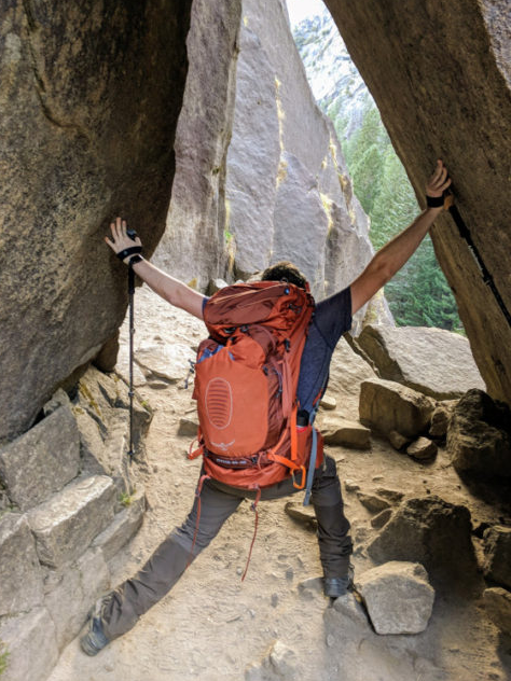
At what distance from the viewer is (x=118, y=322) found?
4359 mm

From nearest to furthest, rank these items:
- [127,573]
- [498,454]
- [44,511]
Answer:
[44,511]
[127,573]
[498,454]

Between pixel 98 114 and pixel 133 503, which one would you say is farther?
pixel 133 503

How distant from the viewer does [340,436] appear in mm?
6376

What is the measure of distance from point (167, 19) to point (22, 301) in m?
2.11

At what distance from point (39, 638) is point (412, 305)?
27372 mm

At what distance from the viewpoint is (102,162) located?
3436 mm

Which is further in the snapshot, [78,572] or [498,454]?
[498,454]

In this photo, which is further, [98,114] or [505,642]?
[505,642]

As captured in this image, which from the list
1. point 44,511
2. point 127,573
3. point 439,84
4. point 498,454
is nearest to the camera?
point 439,84

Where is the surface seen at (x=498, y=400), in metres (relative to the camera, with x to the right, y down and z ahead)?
(2.93, 0.72, 6.65)

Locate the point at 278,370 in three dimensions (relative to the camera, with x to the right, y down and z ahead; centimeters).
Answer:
(14, 18, 328)

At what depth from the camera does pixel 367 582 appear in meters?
3.99

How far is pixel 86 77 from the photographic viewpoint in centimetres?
301

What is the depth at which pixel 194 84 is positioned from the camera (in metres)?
8.86

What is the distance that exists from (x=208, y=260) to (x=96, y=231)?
6.96 meters

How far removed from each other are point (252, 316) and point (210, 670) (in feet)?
7.70

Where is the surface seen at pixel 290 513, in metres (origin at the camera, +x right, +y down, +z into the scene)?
(0.32, 1.59, 5.07)

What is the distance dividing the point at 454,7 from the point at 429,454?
16.0 ft

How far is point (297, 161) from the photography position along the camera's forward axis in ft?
57.2

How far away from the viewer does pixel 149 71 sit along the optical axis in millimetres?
3512

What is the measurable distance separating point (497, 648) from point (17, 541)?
3276 millimetres

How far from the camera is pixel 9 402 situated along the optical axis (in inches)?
133
